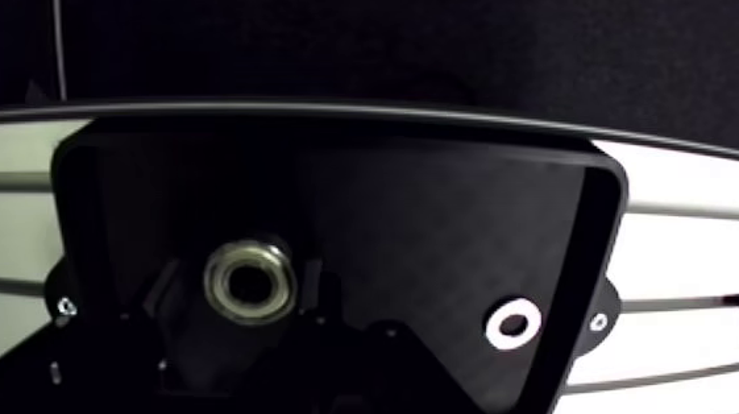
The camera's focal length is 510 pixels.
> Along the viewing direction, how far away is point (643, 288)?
20.5 cm
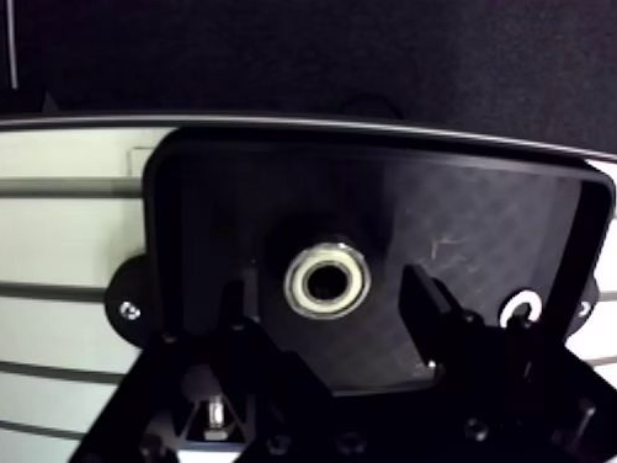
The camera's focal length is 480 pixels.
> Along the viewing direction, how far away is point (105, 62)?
101.8 cm
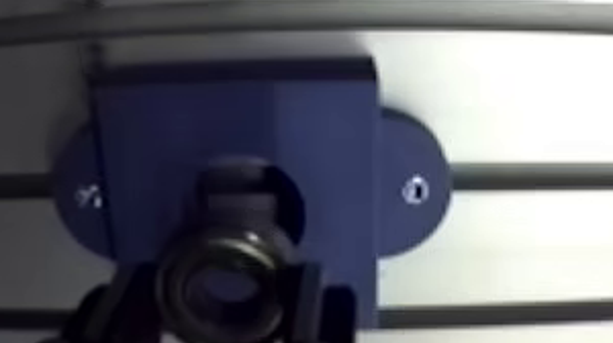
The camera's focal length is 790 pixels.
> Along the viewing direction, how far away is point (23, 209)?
24.2 cm
